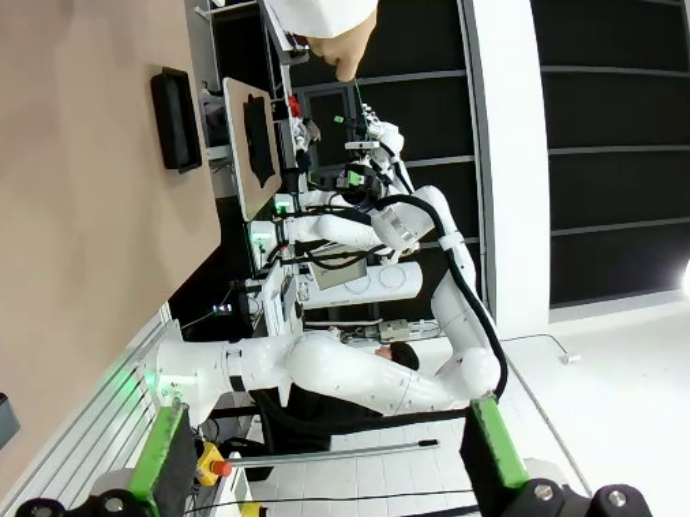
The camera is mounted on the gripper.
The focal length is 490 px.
From the camera's viewpoint, the farther of pixel (90, 90) and pixel (307, 375) is pixel (307, 375).
In this photo, of pixel (475, 8) and pixel (282, 321), the more distant one is pixel (475, 8).
From where the picture was taken, pixel (677, 154) is about 4.6 meters away.
The z-distance from the camera to pixel (524, 338) is 4.9 meters.
Looking through the camera, pixel (524, 405) is about 3.9 meters away.
